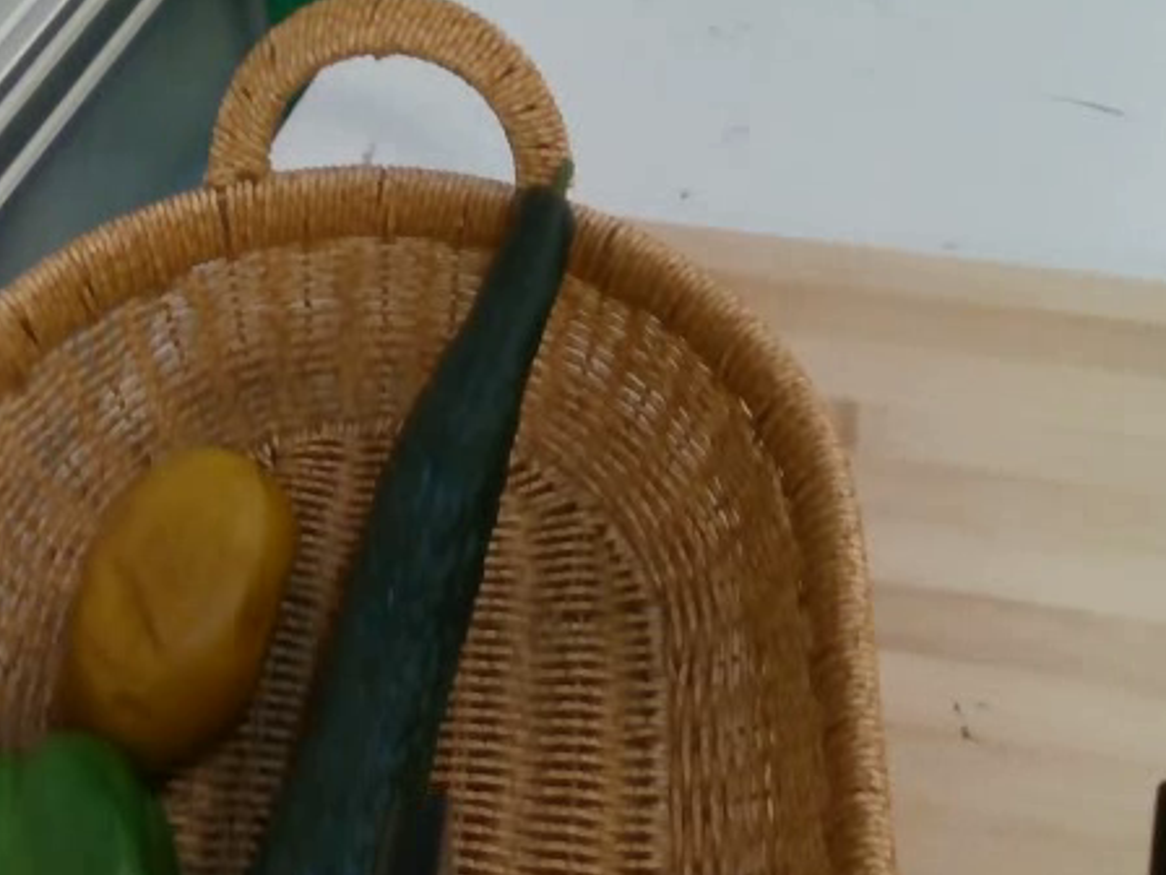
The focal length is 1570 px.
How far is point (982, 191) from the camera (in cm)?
59.7
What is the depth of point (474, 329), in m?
0.435
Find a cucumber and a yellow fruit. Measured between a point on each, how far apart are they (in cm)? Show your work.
Cucumber: pixel (386, 665), depth ~ 40.3 cm
Yellow fruit: pixel (191, 553), depth ~ 41.7 cm
Gap in the image plane ~ 6.0 cm
Depth gap = 41.7 - 40.3 = 1.4 cm
Total distance = sqrt(gap in the image plane**2 + depth gap**2) = sqrt(6.0**2 + 1.4**2) = 6.2 cm
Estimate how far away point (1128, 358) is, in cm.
54.2
